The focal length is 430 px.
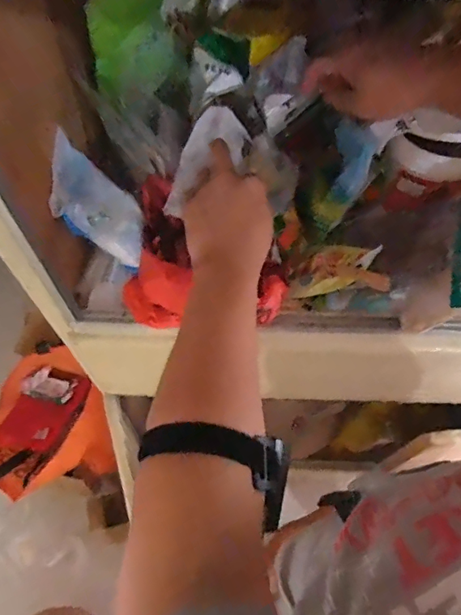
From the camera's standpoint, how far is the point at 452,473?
1.346ft

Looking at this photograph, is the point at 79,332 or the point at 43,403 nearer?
the point at 79,332

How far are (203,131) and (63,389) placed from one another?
93.2 cm

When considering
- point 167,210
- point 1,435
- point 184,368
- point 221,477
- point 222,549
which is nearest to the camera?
point 222,549

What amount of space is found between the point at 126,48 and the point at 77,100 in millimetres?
78

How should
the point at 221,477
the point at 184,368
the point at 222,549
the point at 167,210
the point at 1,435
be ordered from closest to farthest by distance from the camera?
the point at 222,549, the point at 221,477, the point at 184,368, the point at 167,210, the point at 1,435

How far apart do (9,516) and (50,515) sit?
120 mm

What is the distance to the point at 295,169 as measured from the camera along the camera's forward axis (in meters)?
0.522

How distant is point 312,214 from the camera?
0.536m

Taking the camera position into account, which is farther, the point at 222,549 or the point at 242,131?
the point at 242,131

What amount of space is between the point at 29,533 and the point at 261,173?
1.181 meters

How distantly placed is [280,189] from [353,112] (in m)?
0.112

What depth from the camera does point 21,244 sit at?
378 mm

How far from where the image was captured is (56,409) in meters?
1.159

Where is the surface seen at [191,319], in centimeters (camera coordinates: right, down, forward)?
(-3.1, 1.0, 34.6)

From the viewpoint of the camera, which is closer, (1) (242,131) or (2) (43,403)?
(1) (242,131)

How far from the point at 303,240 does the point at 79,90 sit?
12.05 inches

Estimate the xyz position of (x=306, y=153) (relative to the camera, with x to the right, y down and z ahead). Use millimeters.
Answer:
(92, -185, 522)

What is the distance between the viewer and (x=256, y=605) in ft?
0.735

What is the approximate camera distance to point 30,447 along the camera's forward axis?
1101mm

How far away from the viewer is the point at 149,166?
0.510 metres

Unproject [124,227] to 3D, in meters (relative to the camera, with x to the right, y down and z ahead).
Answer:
(-0.118, -0.090, 0.487)

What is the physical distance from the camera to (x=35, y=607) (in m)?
1.108
